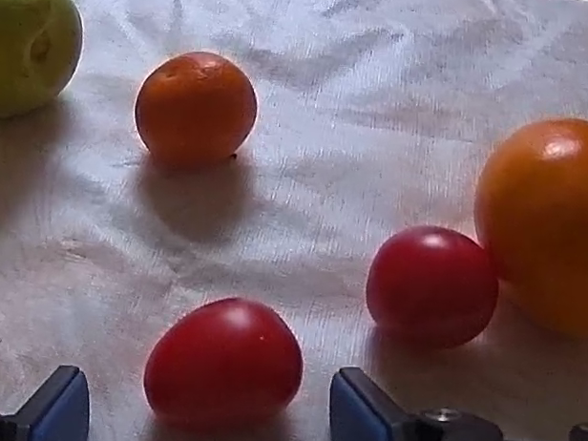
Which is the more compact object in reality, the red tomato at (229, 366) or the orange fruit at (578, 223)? red tomato
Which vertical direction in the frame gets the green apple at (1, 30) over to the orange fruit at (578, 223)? down
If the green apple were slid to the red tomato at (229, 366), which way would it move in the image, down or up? down
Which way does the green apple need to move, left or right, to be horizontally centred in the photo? right
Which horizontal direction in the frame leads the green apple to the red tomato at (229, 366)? right
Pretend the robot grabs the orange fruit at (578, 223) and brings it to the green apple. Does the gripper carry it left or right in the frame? left
